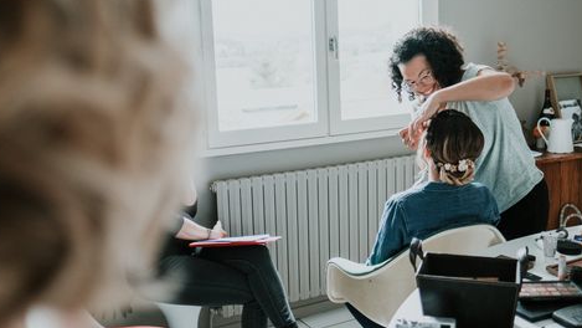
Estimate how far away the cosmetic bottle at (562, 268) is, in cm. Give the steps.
Endpoints: (563, 254), (562, 280)
Physical span ~ 7.3 cm
Span in the image = sqrt((563 - 562)**2 + (280 - 254)**2) = 26 px
Focal length ~ 600 px
Distance from the camera = focal length * physical span / span in the image = 600 * 7.3 / 26 = 168.5 cm
